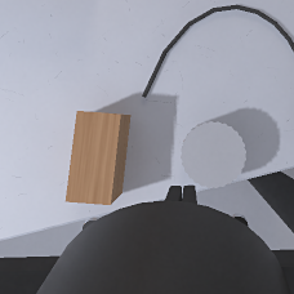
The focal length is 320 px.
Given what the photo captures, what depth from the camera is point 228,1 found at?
0.253 meters

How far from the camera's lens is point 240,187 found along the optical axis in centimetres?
116.4

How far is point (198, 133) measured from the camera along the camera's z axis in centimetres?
24.1

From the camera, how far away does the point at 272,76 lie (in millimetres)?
253

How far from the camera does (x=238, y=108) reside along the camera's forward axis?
26.1 centimetres

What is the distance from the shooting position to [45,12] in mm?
279

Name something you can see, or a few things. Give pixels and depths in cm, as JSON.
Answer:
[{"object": "block", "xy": [98, 157], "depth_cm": 24.5}, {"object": "cap", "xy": [213, 154], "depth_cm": 24.1}]
